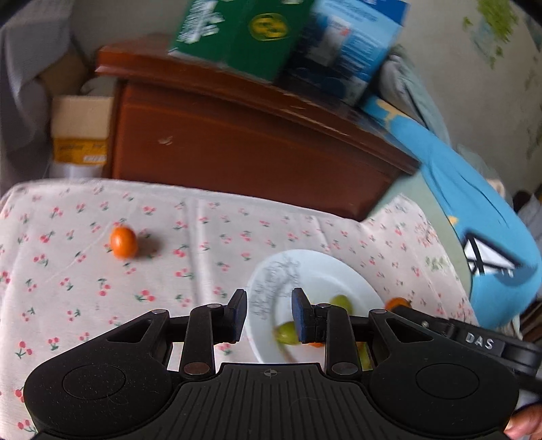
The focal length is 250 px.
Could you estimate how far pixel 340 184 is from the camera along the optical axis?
395mm

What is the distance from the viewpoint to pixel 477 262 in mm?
282

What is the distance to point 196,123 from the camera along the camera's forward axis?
258 millimetres

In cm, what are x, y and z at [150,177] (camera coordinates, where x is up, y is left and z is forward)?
(7.3, 15.5, 29.2)

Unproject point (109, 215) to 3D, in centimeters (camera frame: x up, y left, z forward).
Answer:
(2.0, 18.3, 24.3)

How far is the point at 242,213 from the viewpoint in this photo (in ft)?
1.126

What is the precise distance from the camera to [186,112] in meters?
0.243

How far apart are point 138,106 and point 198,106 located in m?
0.068

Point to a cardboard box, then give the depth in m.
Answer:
(81, 132), 0.309 m

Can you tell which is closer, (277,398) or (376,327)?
(277,398)

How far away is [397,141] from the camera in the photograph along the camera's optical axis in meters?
0.412

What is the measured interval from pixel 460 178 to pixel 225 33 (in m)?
0.391

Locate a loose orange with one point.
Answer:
[123,241]

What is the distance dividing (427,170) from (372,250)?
0.589 ft

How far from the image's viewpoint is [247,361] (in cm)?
20.8

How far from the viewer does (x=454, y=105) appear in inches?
28.72

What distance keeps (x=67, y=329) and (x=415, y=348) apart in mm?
234

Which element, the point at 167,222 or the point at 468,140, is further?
the point at 468,140

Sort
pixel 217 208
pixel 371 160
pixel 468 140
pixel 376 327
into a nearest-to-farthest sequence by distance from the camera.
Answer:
1. pixel 376 327
2. pixel 217 208
3. pixel 371 160
4. pixel 468 140
